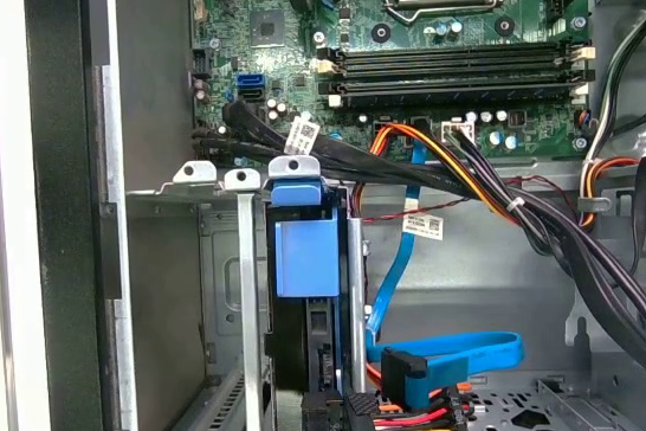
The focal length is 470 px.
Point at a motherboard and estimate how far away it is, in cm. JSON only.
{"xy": [354, 38], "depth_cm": 29.3}
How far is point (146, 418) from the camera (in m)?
0.20
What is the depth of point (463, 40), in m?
0.29
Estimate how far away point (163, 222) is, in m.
0.25
